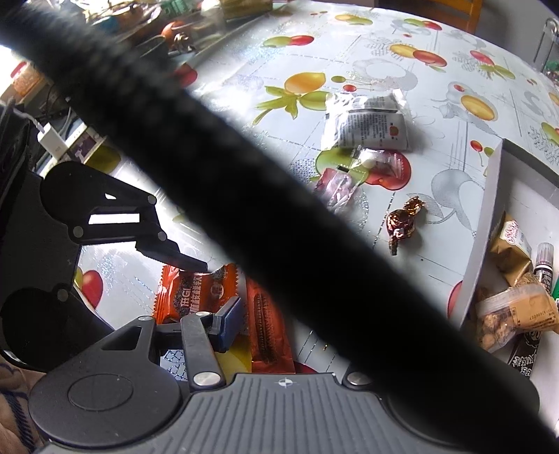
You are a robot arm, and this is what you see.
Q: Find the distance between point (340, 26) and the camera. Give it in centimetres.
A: 38.5 cm
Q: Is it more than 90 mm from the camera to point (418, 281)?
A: yes
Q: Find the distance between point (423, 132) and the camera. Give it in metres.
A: 0.241 m
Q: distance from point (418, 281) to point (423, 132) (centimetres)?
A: 16.9 cm
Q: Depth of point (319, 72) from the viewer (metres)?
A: 0.311 m
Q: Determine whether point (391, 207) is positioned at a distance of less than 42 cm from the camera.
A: yes
